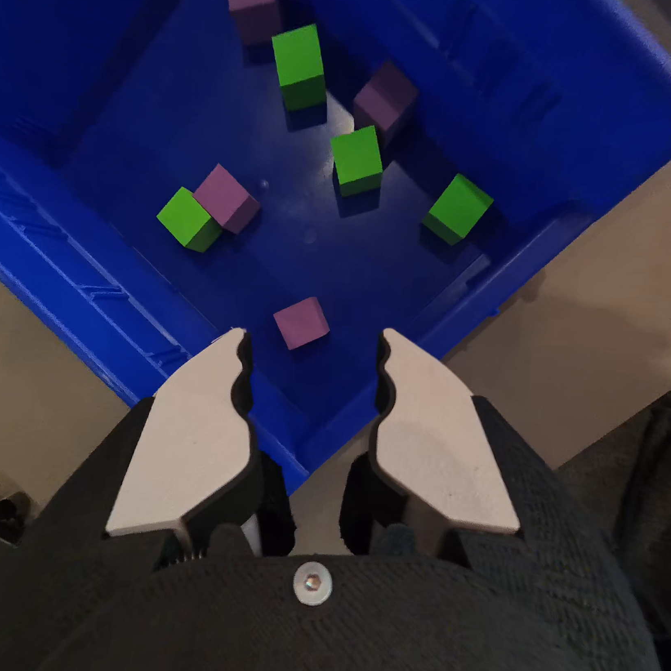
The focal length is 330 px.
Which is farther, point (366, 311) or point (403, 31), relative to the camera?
point (366, 311)

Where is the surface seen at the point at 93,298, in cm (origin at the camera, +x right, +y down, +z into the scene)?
(-12.0, -1.8, 15.7)

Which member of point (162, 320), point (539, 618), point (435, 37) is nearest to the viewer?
point (539, 618)

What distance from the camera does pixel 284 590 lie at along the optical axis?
0.05m

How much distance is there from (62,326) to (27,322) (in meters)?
0.16

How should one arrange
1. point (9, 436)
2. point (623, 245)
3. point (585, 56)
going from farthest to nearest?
point (9, 436)
point (623, 245)
point (585, 56)

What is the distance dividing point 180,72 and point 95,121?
6.7 cm

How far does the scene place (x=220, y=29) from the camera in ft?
0.70

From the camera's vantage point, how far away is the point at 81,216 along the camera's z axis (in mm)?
209

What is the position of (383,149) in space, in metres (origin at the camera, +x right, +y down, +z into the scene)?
(0.028, -0.111, 0.209)

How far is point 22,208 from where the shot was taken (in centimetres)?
16.9

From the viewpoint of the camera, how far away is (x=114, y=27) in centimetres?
21.0

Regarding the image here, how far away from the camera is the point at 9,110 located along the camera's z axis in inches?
7.72

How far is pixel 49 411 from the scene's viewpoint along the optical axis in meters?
0.25

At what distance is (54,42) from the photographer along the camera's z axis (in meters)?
0.19

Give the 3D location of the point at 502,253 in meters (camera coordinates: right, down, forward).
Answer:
(0.094, -0.046, 0.197)

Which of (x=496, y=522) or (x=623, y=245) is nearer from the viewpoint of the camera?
(x=496, y=522)

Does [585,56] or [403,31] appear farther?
[403,31]

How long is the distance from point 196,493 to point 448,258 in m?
0.20

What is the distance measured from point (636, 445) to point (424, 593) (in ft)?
1.33

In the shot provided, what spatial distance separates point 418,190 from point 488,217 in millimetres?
46

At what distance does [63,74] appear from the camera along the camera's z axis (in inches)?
8.07

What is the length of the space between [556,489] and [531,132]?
0.16 meters
